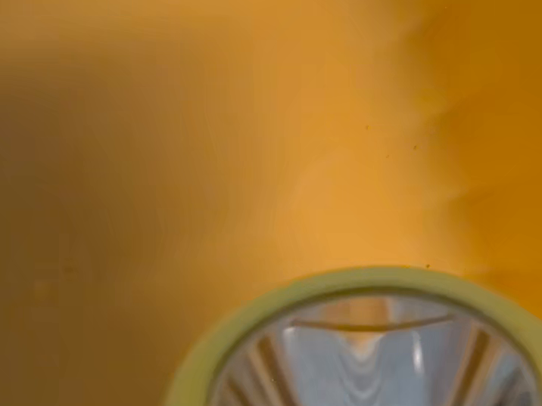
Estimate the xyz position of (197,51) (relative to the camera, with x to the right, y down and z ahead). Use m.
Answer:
(-0.017, -0.035, 0.147)

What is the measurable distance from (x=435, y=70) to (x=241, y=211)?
6.4cm

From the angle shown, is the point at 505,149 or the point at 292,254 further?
the point at 292,254

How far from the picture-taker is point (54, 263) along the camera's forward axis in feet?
0.46

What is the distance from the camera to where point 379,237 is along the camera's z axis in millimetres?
147

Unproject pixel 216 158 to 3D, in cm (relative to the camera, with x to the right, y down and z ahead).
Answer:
(-1.3, -1.0, 14.6)

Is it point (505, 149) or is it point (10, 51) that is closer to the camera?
point (505, 149)

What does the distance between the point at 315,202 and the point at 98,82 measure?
5.9cm

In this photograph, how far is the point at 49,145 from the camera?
142 millimetres

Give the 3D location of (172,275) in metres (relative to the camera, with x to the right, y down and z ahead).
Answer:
(-0.025, 0.019, 0.143)

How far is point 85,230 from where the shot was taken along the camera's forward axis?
141 mm

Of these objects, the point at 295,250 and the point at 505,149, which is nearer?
the point at 505,149

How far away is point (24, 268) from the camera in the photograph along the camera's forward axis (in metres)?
0.14

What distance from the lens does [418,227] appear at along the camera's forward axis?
0.15 metres

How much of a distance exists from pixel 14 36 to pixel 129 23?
0.03 meters

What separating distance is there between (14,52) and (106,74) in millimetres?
19

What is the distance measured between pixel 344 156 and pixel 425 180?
24mm

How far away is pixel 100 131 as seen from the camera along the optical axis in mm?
143

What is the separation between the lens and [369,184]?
0.15 m

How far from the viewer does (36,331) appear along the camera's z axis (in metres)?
0.14
